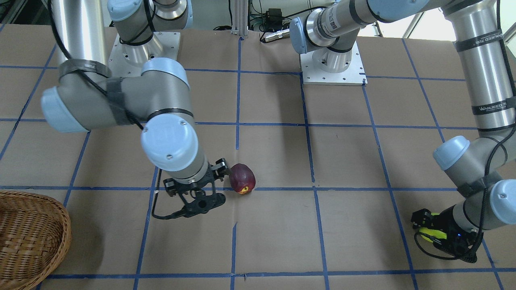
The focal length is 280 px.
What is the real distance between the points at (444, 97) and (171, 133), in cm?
109.9
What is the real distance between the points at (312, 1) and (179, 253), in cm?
234.1
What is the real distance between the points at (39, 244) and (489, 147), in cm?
109.2
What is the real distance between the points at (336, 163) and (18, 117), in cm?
106.8
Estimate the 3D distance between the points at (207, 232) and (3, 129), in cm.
75.7
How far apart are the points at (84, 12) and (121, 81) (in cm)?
13.8
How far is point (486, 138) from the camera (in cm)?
60.9
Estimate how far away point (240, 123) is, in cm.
97.4
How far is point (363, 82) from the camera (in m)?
1.083
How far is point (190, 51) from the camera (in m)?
1.140
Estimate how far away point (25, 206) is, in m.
0.757
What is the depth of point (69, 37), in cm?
45.1
